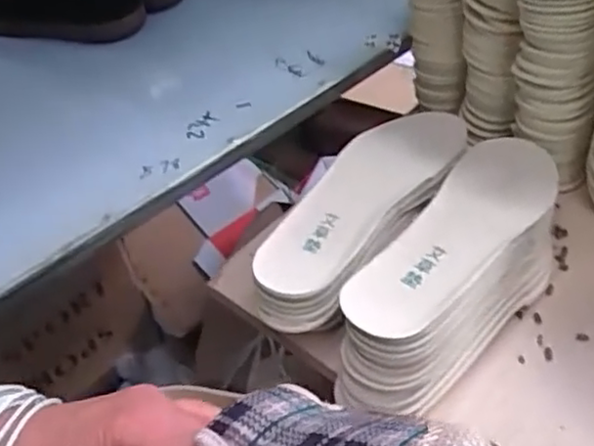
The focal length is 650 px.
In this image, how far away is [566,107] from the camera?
52.3cm

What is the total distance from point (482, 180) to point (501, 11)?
0.15 metres

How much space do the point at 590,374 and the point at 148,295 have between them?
0.86 metres

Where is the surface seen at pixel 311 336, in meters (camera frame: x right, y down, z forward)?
(0.012, 0.085, 0.503)

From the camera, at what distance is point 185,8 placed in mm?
763

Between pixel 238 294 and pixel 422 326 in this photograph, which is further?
pixel 238 294

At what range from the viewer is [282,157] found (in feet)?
4.51

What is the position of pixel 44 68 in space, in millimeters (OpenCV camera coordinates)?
(-296, -183, 763)

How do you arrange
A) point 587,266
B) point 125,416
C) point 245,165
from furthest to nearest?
1. point 245,165
2. point 587,266
3. point 125,416

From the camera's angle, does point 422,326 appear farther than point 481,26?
No

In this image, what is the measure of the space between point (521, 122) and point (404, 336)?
0.871 ft

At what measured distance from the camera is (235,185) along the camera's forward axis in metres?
1.38

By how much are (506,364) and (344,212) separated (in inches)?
6.34

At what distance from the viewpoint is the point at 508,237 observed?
1.517ft

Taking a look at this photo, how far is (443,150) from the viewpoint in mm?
543

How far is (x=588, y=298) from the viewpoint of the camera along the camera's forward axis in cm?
49.8

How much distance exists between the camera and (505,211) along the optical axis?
47.8 centimetres

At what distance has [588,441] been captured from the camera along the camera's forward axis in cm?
41.7

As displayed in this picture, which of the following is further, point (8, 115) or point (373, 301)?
point (8, 115)

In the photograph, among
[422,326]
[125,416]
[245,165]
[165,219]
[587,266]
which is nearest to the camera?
[125,416]

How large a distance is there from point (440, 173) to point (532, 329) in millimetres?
139

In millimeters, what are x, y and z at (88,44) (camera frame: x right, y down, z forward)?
(-239, -206, 740)

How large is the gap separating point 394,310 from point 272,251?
0.339ft
